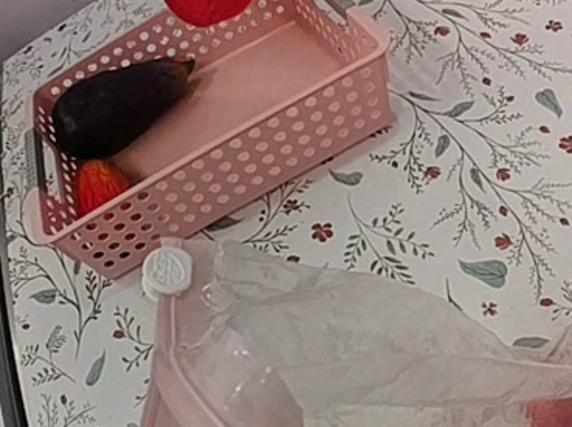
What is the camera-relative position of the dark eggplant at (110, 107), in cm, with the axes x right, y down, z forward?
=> (-15.0, -8.0, 45.8)
